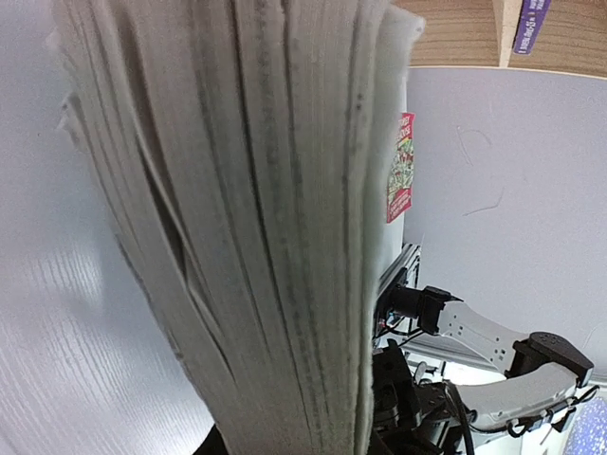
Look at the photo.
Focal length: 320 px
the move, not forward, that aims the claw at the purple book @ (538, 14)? right 7.2 inches / up 6.3 inches
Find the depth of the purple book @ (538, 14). ~6.3 inches
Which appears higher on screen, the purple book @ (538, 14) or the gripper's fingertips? the purple book @ (538, 14)
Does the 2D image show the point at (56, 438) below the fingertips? yes
